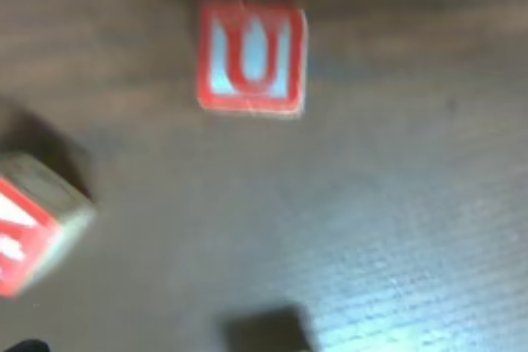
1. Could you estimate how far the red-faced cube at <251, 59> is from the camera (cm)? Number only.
17.3
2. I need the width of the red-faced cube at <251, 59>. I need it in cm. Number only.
3.1
